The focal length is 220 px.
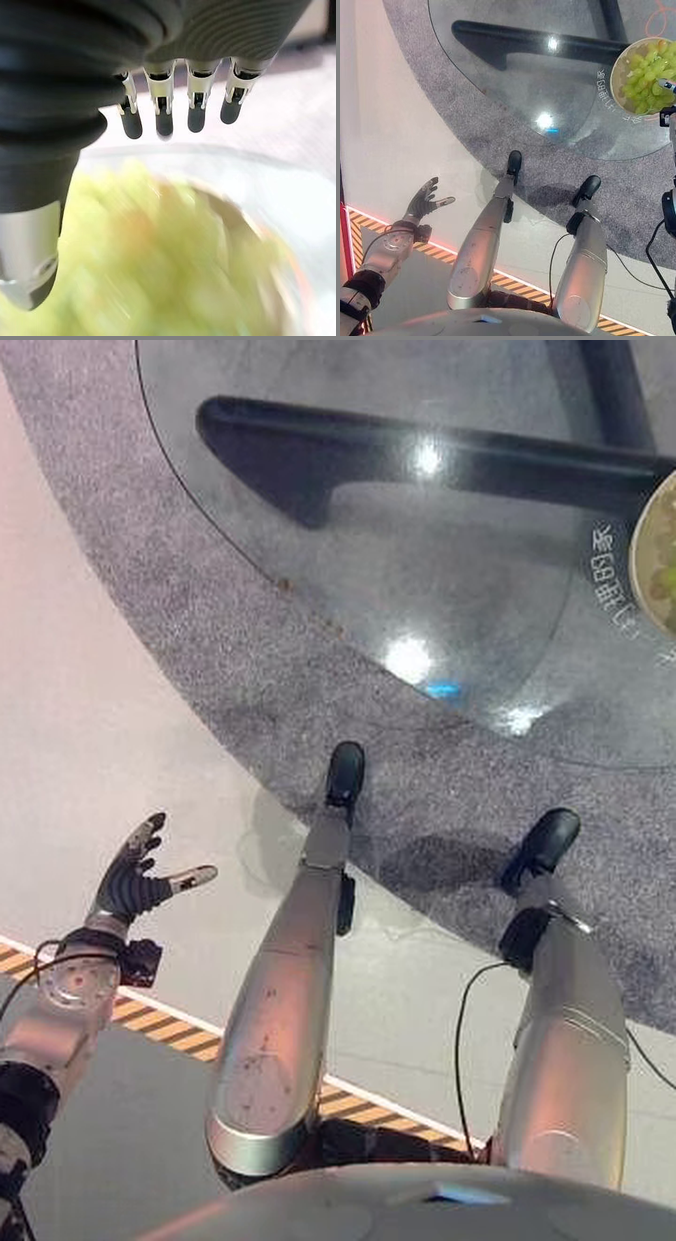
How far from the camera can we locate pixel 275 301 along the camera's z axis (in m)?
0.120

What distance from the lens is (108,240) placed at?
0.481 ft

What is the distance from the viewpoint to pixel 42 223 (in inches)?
2.54

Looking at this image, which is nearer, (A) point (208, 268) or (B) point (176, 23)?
(B) point (176, 23)

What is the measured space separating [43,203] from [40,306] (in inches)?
5.42

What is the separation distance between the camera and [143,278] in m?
0.113

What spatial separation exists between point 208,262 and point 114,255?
0.055m

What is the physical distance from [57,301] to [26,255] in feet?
0.280

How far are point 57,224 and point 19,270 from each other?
1.7cm

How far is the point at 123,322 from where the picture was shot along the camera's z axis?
102 mm

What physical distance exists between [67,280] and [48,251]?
76 mm

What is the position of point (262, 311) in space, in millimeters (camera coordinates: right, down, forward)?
(51, 77, 115)

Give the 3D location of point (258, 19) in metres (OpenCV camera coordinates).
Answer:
(0.028, -0.046, 0.070)

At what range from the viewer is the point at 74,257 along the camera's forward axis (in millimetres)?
140

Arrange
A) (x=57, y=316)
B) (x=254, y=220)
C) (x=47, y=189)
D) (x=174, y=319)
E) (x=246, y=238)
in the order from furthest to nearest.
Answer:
(x=254, y=220) > (x=246, y=238) > (x=57, y=316) > (x=174, y=319) > (x=47, y=189)

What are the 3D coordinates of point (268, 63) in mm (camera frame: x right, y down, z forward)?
(48, -50, 108)

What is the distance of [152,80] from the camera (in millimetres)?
133

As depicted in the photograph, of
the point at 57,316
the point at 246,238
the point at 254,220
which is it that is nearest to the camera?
the point at 57,316

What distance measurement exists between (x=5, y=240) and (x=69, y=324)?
0.087 meters

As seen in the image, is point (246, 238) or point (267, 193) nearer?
point (246, 238)

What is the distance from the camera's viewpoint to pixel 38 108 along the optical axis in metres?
0.046

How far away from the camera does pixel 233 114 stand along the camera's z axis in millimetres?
171

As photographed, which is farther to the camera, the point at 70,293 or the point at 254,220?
the point at 254,220
